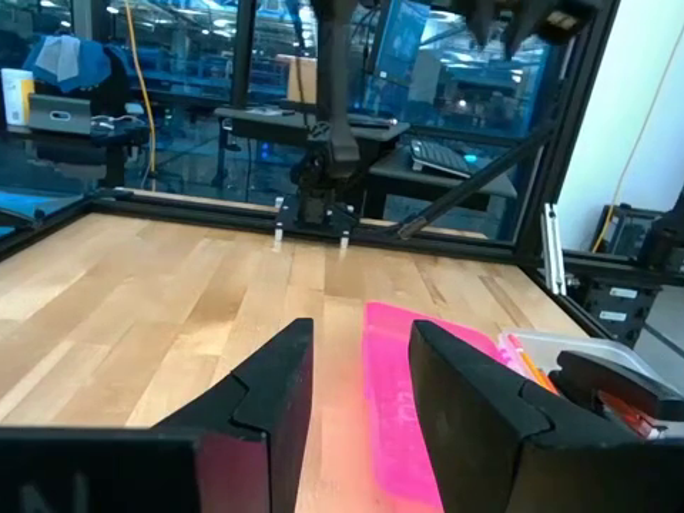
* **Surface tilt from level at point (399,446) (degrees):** 3
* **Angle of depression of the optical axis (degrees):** 21
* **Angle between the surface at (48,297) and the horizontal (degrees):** 0
